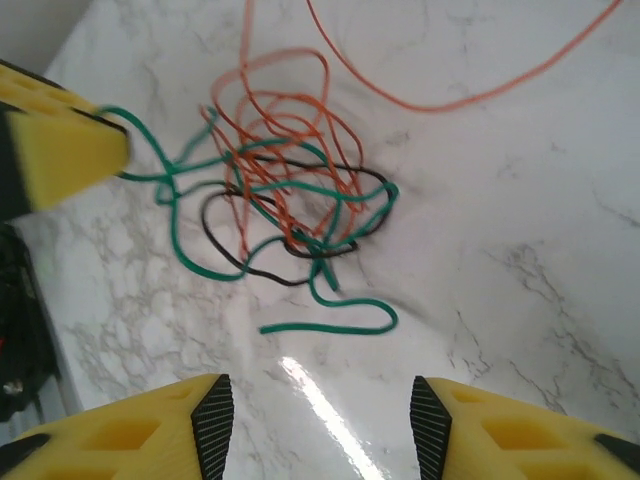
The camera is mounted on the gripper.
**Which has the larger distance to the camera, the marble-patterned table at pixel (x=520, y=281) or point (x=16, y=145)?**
The marble-patterned table at pixel (x=520, y=281) is more distant.

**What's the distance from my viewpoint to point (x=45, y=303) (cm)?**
I'd estimate 34.0 centimeters.

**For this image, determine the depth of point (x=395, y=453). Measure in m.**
About 0.167 meters from the camera.

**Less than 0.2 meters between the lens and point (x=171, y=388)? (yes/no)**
yes

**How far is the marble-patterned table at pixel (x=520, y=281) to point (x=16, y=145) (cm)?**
Roughly 18.9 centimeters in a straight line.

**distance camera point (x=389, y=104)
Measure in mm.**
I'd say 215 millimeters.

